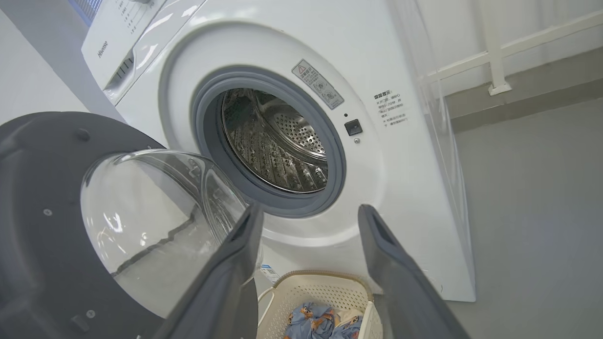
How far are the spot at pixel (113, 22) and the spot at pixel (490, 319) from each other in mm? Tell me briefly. Roughly 881 mm in a straight line.
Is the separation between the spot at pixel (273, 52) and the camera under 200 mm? No
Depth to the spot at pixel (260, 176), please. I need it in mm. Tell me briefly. Close to 613 mm.
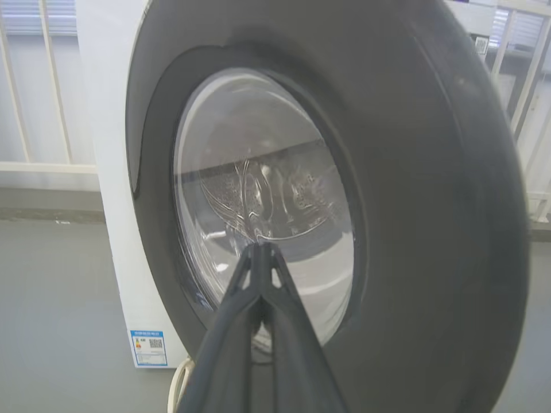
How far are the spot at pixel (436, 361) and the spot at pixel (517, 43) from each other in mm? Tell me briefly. Roughly 1495 mm in a straight line.
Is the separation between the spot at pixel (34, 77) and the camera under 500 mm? No
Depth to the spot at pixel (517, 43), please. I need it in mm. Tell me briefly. Close to 1096 mm.
